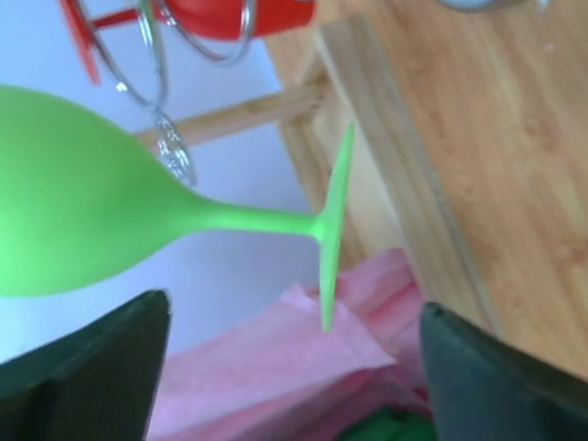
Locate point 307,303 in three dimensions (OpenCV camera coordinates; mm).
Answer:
(10, 62, 376)

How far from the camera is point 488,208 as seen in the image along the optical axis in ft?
1.397

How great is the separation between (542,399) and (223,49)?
0.817m

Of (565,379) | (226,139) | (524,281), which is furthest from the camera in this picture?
(226,139)

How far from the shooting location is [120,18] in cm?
34.5

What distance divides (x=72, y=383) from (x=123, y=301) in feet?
2.163

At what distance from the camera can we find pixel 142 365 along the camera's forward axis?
0.398 ft

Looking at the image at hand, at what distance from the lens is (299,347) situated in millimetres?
342

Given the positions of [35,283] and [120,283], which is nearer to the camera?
[35,283]

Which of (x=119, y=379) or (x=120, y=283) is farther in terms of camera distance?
(x=120, y=283)

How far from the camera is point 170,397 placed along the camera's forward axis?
0.330 metres

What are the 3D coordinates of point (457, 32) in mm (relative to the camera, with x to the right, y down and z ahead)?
(125, -143, 389)

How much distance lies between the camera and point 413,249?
0.464 meters

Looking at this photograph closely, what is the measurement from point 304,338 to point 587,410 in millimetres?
281

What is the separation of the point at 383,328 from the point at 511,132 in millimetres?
205

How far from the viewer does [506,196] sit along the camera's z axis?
1.313 ft

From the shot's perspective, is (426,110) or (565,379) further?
(426,110)

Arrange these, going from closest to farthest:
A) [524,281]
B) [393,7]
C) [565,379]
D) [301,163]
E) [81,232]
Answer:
[565,379] → [81,232] → [524,281] → [393,7] → [301,163]

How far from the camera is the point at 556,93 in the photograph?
1.059 ft

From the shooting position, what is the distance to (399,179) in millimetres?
473

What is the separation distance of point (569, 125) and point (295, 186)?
505mm

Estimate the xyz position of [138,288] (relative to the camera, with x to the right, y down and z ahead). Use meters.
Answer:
(-0.221, 0.097, 0.714)

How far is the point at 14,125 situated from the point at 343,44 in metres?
0.380
